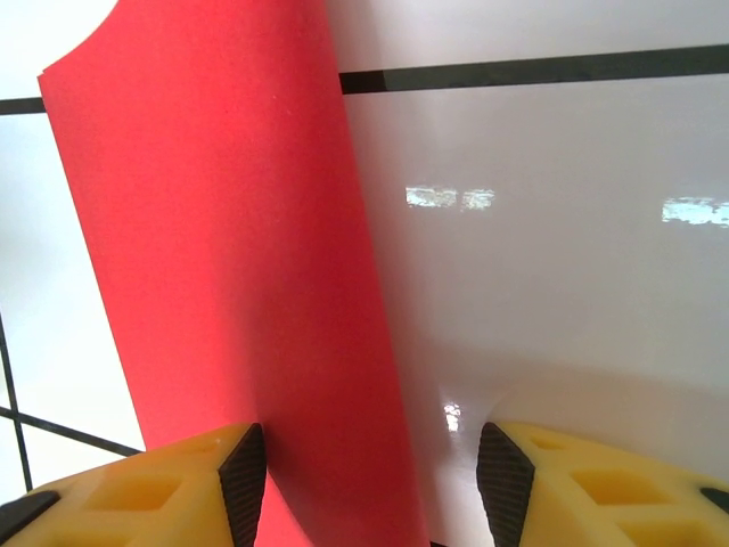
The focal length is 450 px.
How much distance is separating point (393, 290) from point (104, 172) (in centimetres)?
7.9

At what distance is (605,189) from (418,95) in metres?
0.036

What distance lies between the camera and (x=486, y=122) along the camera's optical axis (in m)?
0.078

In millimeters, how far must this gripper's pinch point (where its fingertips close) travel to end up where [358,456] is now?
7

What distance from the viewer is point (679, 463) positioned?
0.256 ft

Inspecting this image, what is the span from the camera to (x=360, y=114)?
8.6cm

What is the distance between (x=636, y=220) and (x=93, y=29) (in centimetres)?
12.4

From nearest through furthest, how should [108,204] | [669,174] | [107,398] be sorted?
[669,174]
[108,204]
[107,398]

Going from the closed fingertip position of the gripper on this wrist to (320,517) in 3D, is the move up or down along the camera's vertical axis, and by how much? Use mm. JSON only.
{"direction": "down", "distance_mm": 22}

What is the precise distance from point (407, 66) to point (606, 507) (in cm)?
7.6

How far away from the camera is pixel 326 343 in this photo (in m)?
0.093

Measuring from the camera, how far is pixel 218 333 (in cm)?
10.6

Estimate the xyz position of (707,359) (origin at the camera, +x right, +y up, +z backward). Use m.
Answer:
(0.056, -0.013, -0.073)

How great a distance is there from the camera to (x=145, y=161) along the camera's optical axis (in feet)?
0.342

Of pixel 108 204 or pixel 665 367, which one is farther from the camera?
pixel 108 204

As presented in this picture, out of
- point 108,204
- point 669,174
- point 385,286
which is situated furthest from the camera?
point 108,204

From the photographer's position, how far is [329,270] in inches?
3.52

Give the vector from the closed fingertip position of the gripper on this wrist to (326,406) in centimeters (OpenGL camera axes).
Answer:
(-1.0, 0.7, -0.4)

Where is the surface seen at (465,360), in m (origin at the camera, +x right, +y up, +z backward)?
(0.020, -0.016, -0.089)

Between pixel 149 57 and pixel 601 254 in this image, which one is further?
pixel 149 57

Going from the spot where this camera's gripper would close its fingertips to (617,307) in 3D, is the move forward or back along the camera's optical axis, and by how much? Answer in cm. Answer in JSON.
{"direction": "back", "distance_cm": 1.7}

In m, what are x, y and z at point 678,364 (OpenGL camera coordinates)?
(0.053, -0.014, -0.075)

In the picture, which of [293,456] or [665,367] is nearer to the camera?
[665,367]

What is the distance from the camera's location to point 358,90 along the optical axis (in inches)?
3.36

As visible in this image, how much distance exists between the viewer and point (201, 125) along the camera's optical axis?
0.310 ft

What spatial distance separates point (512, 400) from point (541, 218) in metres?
0.035
